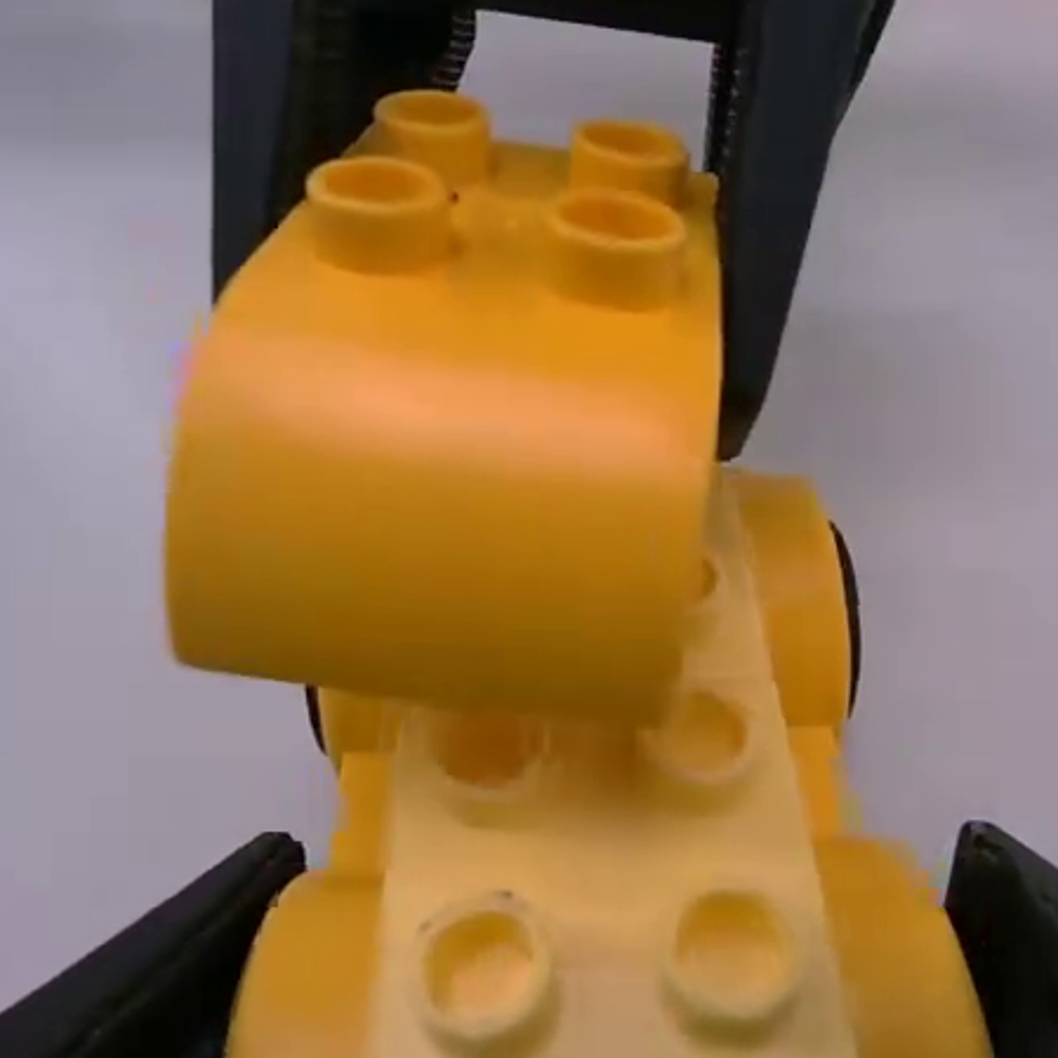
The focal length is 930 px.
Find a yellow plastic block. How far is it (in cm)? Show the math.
Pixel: (441, 481)
Edges: (191, 363), (713, 438)
Apparent size = √((713 - 191)² + (438 - 363)²) = 527 px
Actual size ≈ 3.1 cm
Depth = focal length · actual size / apparent size = 930 · 3.1 / 527 = 5.5 cm
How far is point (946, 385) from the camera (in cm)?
17.1
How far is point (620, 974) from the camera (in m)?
0.06
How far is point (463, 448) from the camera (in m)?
0.05
